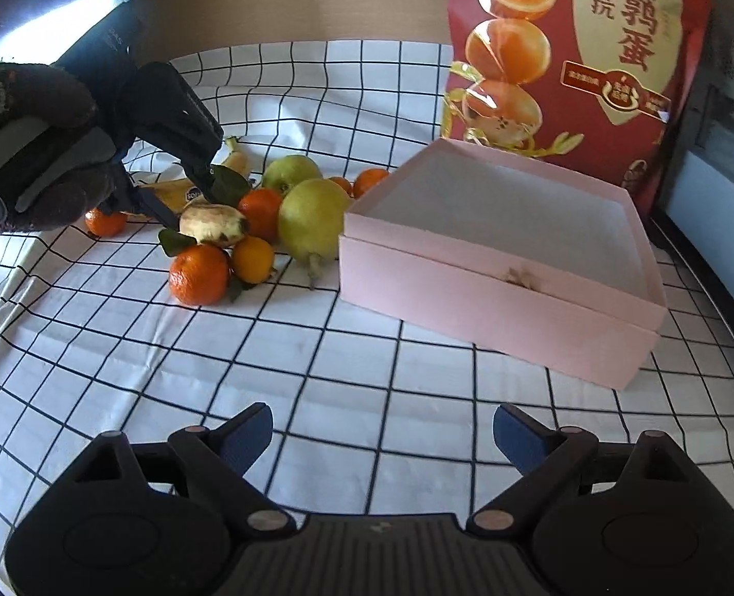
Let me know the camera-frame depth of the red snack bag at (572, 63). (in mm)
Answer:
About 270 mm from the camera.
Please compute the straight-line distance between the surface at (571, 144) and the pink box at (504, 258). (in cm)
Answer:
Around 21.5 cm, point to point.
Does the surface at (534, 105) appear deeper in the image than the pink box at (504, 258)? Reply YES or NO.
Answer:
YES.
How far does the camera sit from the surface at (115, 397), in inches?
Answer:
That's 7.6 in.
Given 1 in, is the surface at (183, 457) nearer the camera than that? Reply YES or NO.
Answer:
NO.
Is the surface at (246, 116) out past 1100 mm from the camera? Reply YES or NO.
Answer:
NO.
